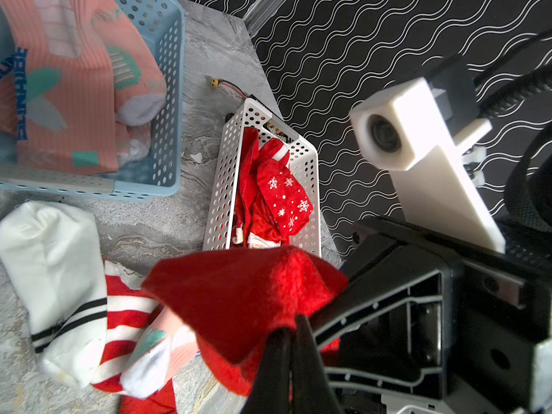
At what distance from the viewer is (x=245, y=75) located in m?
0.567

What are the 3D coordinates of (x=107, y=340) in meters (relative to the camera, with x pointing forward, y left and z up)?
(0.263, 0.166, -0.124)

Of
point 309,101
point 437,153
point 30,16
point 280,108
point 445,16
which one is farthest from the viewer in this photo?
point 280,108

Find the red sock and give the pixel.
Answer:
(244,298)

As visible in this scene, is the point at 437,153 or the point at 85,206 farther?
the point at 85,206

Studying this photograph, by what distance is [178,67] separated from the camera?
33.7cm

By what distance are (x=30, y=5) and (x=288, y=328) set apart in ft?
1.192

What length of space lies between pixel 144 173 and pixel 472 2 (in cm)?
59.5

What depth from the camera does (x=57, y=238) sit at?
26.1 cm

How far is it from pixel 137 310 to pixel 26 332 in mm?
89

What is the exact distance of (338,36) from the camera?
21.11 inches

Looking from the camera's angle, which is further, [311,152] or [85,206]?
[311,152]

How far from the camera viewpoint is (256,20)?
0.647m

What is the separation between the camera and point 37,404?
0.813 feet

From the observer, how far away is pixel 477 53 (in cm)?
39.1

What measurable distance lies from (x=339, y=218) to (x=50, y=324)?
1.893ft

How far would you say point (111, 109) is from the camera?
280 millimetres

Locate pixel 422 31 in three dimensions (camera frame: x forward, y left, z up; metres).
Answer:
(0.433, -0.285, 0.319)
